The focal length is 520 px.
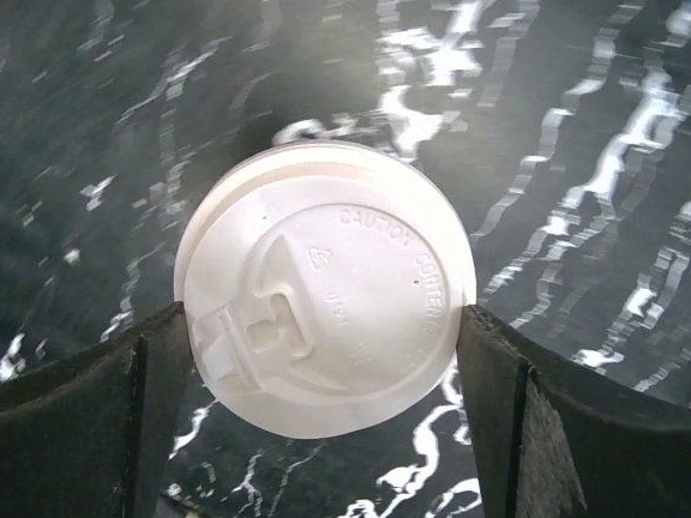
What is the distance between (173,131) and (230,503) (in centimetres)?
20.8

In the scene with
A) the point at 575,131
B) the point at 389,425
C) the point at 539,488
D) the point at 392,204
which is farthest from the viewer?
the point at 389,425

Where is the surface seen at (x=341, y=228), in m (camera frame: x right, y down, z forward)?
(-0.001, -0.008, 0.130)

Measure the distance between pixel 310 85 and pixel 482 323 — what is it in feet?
0.498

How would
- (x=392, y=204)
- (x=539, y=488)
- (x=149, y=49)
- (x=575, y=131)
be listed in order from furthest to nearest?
(x=575, y=131), (x=149, y=49), (x=392, y=204), (x=539, y=488)

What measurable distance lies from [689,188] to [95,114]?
0.951 ft

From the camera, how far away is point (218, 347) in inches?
5.52

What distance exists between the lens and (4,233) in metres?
0.246

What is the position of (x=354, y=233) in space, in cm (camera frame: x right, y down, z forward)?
(0.2, -0.6, 13.0)

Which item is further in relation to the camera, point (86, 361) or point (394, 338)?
point (394, 338)

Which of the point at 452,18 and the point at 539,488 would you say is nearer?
the point at 539,488

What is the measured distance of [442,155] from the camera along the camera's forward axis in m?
0.248

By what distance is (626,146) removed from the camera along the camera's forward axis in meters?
0.252

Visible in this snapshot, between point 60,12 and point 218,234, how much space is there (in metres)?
0.160

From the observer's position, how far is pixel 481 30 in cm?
23.2

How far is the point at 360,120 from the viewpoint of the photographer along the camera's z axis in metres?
0.241

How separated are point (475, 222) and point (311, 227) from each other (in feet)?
0.487

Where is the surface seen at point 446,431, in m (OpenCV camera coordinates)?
(0.057, 0.097, 0.293)

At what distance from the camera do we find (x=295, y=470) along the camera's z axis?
0.967 feet

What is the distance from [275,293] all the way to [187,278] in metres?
0.023

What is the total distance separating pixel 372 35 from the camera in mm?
230

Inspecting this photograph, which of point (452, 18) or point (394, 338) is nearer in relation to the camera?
point (394, 338)

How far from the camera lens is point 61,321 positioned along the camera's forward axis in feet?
0.856
